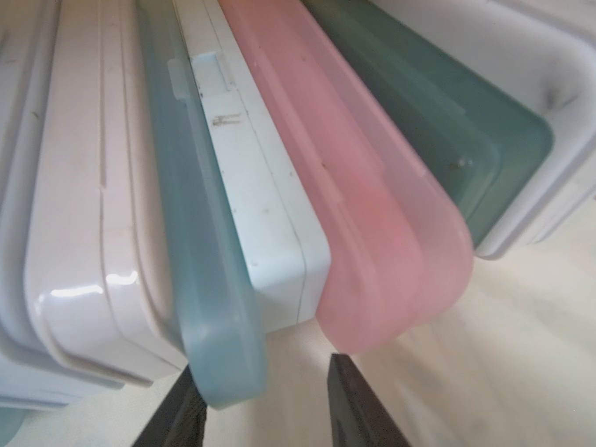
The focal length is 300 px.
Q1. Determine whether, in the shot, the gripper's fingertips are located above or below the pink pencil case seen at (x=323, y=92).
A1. below

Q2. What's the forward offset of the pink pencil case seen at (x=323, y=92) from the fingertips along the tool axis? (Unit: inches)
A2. 2.1

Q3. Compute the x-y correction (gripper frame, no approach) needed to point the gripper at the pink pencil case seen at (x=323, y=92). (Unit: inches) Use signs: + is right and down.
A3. (0.8, -2.8)

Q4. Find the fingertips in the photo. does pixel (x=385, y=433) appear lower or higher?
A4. lower

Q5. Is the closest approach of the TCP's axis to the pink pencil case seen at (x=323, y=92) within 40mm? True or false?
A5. false

